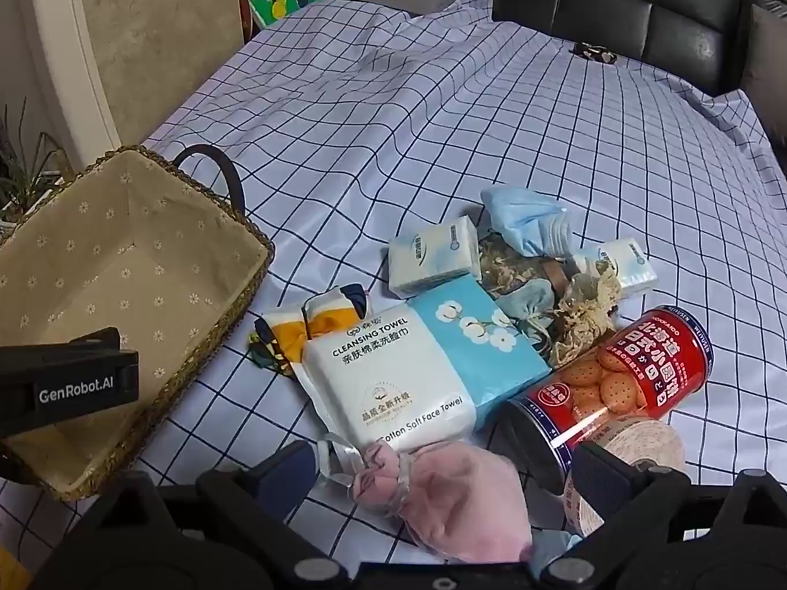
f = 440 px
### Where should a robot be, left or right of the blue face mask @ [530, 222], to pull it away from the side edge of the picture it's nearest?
left

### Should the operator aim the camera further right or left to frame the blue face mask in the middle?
right

